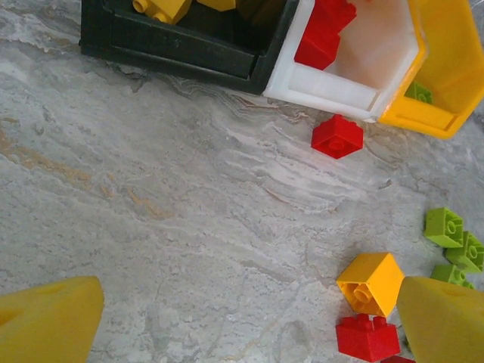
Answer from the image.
Q: distance from camera to the yellow-orange lego @ [370, 281]? Tell me briefly.
A: 21.9cm from the camera.
Q: Is the red lego @ [365, 339] located at the right of the gripper, in this picture? Write 1 for yes and 0 for no.
A: 1
Q: How far does the yellow-orange lego @ [370, 281] sit to either side of the jaws? Tell me briefly.
A: Something like 9.0cm to the right.
Q: Left of the end effector or right of it, where's the white container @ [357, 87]? Tell me briefly.
A: Right, I think.
Q: Estimate depth: the white container. Tell me briefly.
A: 24.8cm or so.
Q: Question for the scene: gripper goes 4cm ahead in its facing direction — is the red lego @ [365, 339] still beyond it? Write 1 for yes and 0 for no.
A: 1
